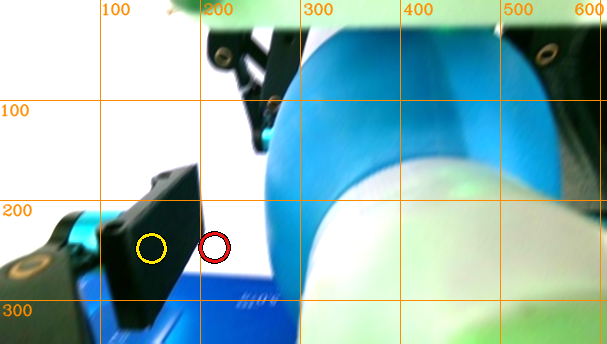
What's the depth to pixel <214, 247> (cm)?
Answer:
Approximately 28.1 cm.
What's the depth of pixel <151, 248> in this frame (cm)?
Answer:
Approximately 8.9 cm.
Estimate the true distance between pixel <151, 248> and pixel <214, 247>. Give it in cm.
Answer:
Approximately 20.2 cm.
